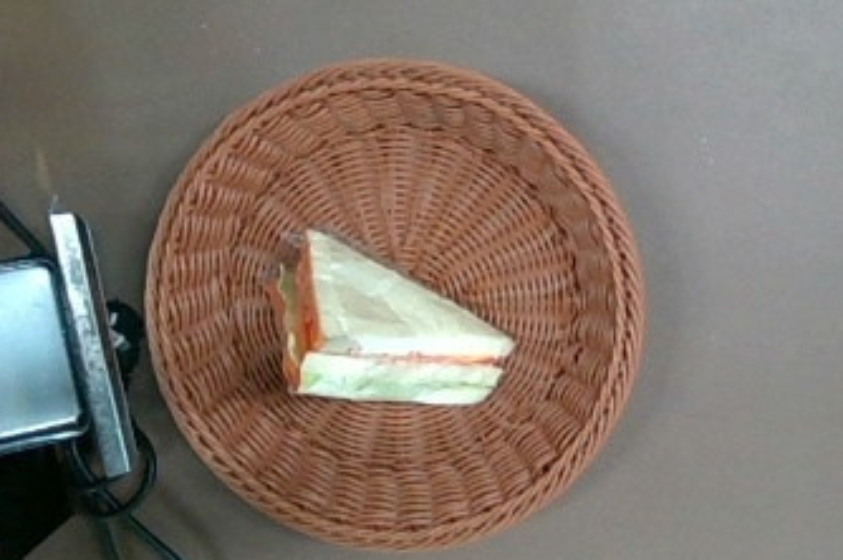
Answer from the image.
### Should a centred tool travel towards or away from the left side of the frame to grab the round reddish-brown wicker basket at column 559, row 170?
Away from.

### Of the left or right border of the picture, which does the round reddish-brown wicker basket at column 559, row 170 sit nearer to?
Right.

